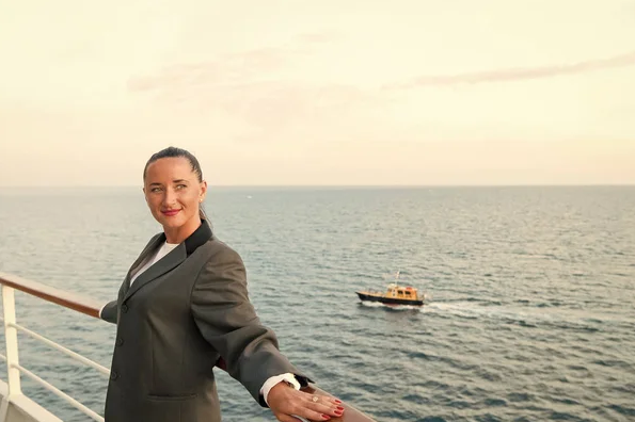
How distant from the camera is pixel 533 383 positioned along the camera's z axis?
82.9 feet

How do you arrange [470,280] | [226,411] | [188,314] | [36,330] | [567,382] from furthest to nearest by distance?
[470,280] → [36,330] → [567,382] → [226,411] → [188,314]

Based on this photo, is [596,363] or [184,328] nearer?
[184,328]

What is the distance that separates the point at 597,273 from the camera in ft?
177

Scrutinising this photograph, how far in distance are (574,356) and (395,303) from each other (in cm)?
1345

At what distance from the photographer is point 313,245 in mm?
76437

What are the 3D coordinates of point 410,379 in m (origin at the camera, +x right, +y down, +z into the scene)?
(4.77, 8.70, 25.63)

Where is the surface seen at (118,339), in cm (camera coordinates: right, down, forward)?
(-59, 38, 149)

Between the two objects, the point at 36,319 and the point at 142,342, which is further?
the point at 36,319

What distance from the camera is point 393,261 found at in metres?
61.4

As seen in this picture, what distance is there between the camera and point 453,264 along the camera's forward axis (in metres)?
58.4

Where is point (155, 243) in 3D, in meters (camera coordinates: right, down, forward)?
(-0.56, 0.11, 1.71)

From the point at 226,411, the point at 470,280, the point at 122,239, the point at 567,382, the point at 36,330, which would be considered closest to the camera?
the point at 226,411

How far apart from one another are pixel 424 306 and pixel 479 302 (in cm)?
539

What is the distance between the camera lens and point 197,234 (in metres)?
1.51

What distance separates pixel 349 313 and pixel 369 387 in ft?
42.3

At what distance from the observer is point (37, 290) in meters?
2.53

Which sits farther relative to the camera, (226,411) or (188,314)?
(226,411)

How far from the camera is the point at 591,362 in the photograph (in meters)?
28.0

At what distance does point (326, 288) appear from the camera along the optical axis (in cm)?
4640

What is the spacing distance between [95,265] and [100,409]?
3665 centimetres

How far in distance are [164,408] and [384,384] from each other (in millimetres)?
25206

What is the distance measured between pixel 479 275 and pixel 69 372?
39948 mm
